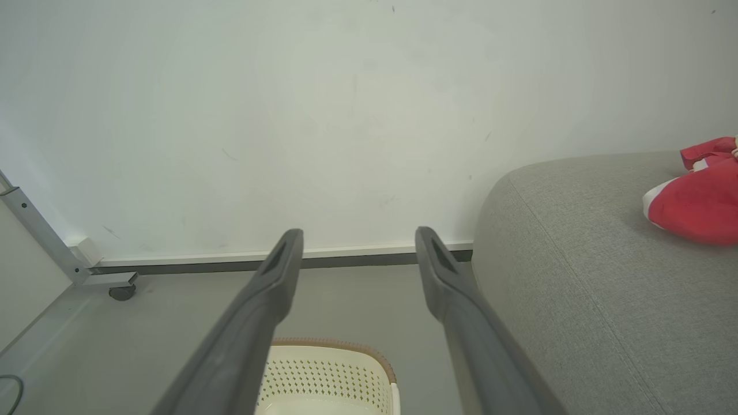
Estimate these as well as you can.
### Check whether the surface at (360, 134) lies at a greater depth than the surface at (671, 376).
yes

### Check whether the surface at (600, 311) lies at a greater depth than the surface at (505, 262).
no

### Check whether the surface at (577, 209) lies at a greater depth than the surface at (569, 365).
yes

### Straight-line distance, the surface at (671, 376) to the surface at (600, 311) in cm? Number only.
7.3

### So how far away from us is the surface at (497, 282) in this picture in cm? Number only.
45.4

